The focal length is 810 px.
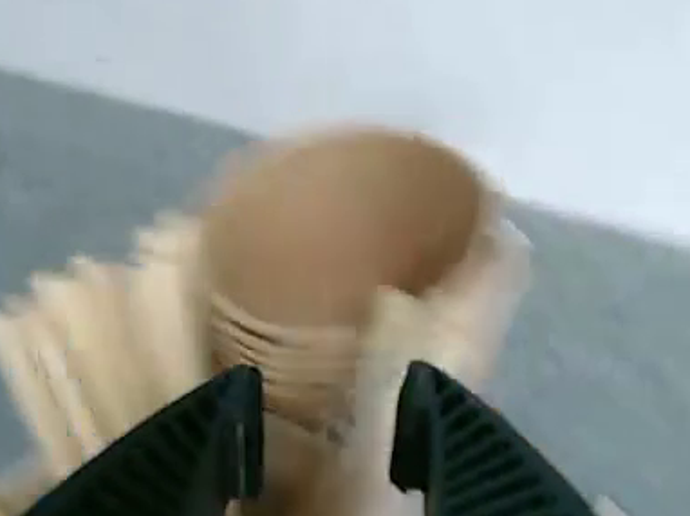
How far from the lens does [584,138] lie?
0.444 meters

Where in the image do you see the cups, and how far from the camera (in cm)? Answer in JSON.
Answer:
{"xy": [336, 235], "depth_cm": 23.4}

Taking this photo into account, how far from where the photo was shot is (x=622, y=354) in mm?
387

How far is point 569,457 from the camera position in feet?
1.138

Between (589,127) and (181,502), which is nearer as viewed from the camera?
(181,502)

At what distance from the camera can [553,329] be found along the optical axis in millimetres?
398

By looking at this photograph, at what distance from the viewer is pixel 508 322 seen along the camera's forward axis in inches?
15.86

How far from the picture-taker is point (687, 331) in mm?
398

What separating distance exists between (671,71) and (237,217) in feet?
0.913

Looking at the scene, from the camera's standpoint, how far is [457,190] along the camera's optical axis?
0.207 meters

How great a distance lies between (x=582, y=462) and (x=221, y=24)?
0.343 m

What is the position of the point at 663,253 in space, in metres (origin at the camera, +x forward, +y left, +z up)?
(0.438, -0.169, 0.003)

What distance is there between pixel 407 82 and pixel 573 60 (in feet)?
0.325

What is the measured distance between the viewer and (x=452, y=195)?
21.1 cm

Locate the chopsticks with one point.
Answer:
(71, 334)

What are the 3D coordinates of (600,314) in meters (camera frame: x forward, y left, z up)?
(0.405, -0.125, -0.028)

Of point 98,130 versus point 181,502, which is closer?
point 181,502

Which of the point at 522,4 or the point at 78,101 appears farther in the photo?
the point at 78,101

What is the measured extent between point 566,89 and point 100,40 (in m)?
0.338
